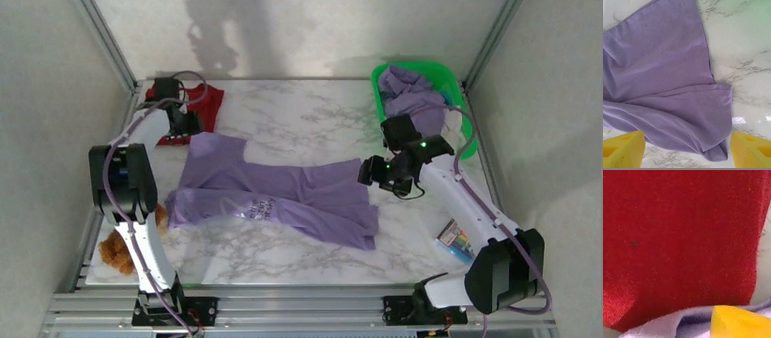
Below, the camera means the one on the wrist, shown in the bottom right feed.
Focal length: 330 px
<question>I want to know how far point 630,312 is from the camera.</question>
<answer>It's about 12.0 centimetres away.</answer>
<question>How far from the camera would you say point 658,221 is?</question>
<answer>Around 11.9 centimetres.</answer>
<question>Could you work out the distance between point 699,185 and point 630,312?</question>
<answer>My estimate is 5.2 centimetres.</answer>
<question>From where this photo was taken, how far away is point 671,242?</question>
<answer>Point 671,242 sits about 12.0 centimetres away.</answer>
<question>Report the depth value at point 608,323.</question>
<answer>12.4 centimetres or so.</answer>
